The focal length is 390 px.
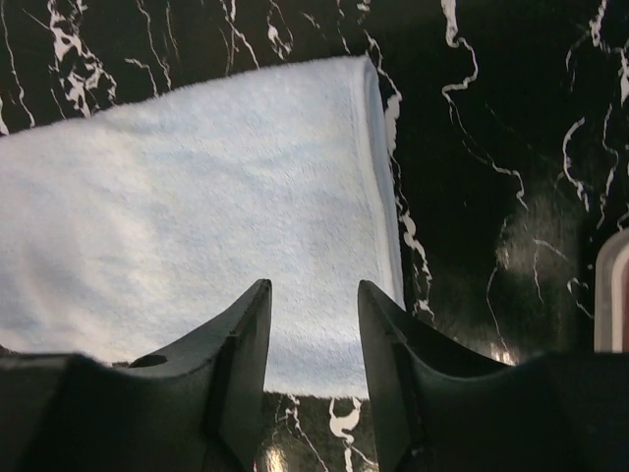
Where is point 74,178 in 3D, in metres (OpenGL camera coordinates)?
(-0.180, 0.045, -0.281)

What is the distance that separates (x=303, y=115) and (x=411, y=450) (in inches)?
6.52

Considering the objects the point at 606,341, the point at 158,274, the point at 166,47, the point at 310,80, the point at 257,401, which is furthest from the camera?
the point at 158,274

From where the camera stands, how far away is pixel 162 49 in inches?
9.63

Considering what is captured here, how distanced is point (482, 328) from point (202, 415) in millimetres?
174

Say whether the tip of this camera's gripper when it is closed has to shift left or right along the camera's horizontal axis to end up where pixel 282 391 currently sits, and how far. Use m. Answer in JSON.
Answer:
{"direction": "left", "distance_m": 0.020}

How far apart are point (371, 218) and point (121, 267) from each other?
0.639 feet

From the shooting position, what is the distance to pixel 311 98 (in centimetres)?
19.3

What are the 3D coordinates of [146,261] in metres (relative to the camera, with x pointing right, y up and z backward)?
(-0.122, -0.015, -0.272)

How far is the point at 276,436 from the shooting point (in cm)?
26.8

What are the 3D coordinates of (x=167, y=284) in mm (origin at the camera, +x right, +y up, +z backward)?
(-106, -31, -269)

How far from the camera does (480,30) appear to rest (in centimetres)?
17.7

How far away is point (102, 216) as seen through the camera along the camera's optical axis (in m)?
0.280

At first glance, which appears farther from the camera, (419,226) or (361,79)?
(419,226)

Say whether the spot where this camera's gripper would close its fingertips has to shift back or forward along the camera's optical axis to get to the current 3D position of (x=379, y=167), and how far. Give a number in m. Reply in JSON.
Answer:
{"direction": "forward", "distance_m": 0.039}

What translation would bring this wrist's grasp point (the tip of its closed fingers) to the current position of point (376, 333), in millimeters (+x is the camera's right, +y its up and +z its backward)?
(18, -7, 39)

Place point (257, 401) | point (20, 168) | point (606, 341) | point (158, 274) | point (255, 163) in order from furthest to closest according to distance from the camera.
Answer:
point (20, 168)
point (158, 274)
point (255, 163)
point (606, 341)
point (257, 401)

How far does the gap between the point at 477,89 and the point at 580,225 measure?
0.079 m

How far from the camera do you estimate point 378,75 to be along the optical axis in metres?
0.198

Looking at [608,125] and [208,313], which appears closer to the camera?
[608,125]

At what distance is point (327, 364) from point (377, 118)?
0.452 ft

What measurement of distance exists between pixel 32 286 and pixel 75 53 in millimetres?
195

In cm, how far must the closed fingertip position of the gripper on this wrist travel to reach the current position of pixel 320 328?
8.1

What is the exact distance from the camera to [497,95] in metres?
0.179

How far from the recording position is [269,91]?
0.200 metres

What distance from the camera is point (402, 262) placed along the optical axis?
0.211 meters
